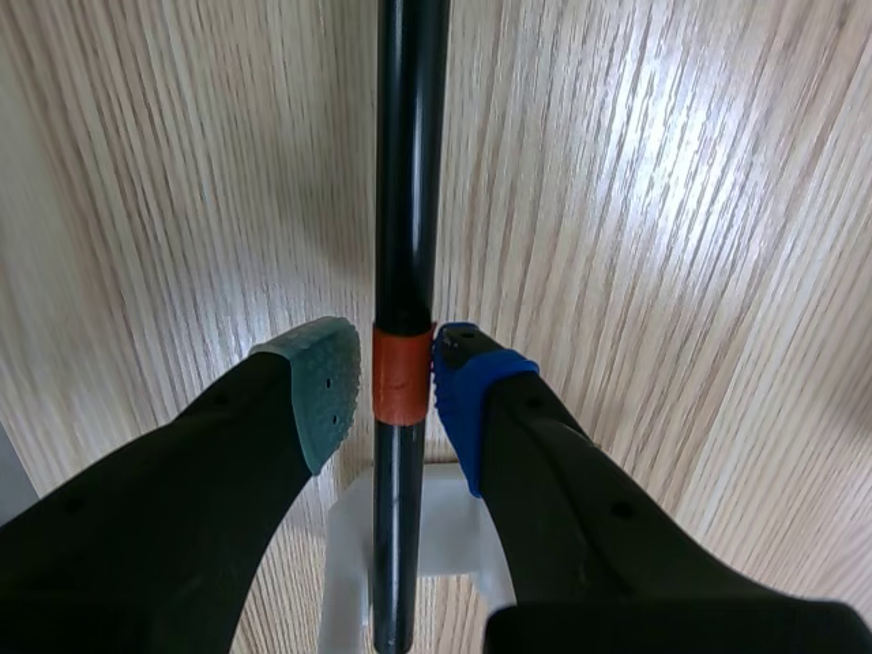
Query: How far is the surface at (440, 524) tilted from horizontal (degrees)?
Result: roughly 47 deg
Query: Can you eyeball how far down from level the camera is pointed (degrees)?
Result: roughly 58 deg
